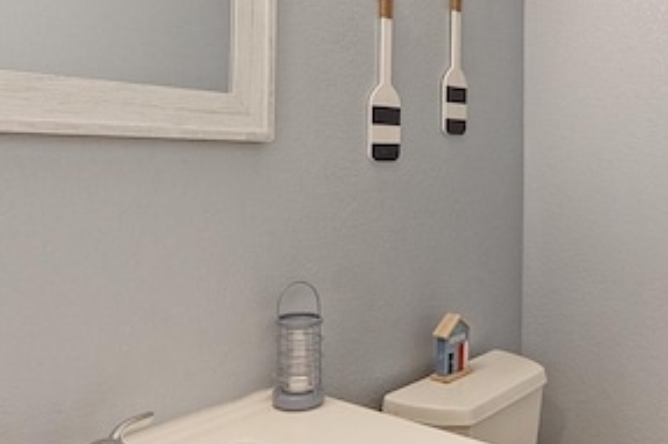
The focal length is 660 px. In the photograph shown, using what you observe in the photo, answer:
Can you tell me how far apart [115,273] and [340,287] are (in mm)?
464

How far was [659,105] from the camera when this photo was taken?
158cm

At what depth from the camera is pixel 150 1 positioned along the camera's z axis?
3.60ft

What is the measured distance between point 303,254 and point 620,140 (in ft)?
3.06

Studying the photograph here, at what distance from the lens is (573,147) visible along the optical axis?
1763 mm

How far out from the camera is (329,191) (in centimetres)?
135

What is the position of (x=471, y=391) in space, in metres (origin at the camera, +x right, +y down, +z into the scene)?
(0.31, 0.37, 1.45)

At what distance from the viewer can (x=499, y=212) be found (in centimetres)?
180

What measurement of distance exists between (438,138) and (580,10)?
1.96 feet

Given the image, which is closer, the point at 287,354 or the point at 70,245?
the point at 70,245

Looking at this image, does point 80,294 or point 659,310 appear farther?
point 659,310

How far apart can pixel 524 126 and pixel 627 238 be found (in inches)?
17.4

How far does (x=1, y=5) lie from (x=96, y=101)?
0.16 m

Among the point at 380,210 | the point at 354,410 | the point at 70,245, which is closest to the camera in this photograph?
the point at 70,245

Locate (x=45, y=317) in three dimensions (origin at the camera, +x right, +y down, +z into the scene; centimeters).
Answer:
(-38, 12, 101)

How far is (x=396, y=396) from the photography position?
56.0 inches

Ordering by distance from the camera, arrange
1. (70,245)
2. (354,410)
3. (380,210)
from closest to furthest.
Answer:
1. (70,245)
2. (354,410)
3. (380,210)

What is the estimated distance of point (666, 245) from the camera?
1.60 metres

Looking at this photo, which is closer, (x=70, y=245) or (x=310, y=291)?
(x=70, y=245)

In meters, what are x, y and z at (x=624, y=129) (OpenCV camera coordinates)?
(0.78, -0.25, 1.65)

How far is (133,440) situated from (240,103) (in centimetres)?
56

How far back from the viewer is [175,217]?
1135 millimetres

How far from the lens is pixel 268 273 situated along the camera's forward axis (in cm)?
127
